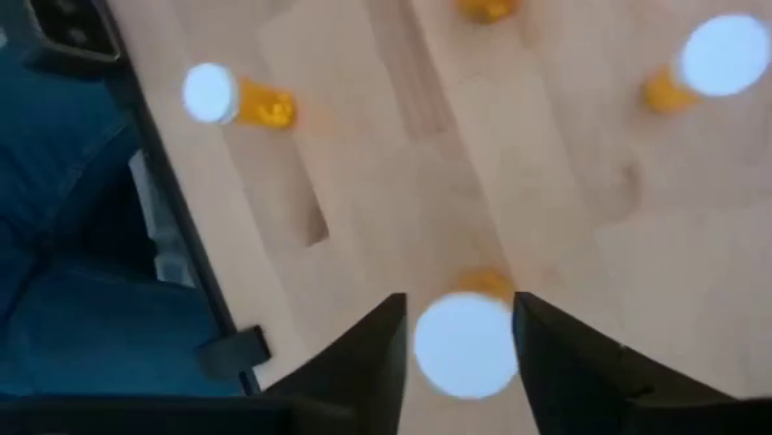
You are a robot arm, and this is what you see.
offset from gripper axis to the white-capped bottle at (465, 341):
1 centimetre to the right, 5 centimetres down
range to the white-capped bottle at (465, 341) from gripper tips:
7 centimetres
